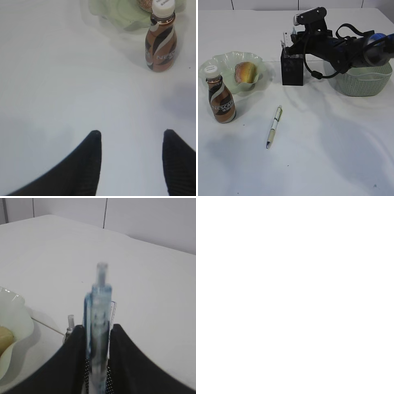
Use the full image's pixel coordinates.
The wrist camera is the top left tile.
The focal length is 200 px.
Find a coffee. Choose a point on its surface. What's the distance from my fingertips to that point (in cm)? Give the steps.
Where the fingertips would meet: pixel (131, 144), depth ≈ 12.0 cm
Coffee: pixel (161, 44), depth ≈ 33.4 cm
Ahead = object depth - fingertip depth = 33.4 - 12.0 = 21.4 cm
Right of the fingertips ≈ 5.3 cm
Down from the fingertips ≈ -11.0 cm
Total distance = sqrt(ahead^2 + right^2 + down^2) = sqrt(21.4^2 + 5.3^2 + (-11.0)^2) = 24.6 cm
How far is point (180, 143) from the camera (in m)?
0.099
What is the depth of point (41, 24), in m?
0.504
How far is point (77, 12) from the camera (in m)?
0.506
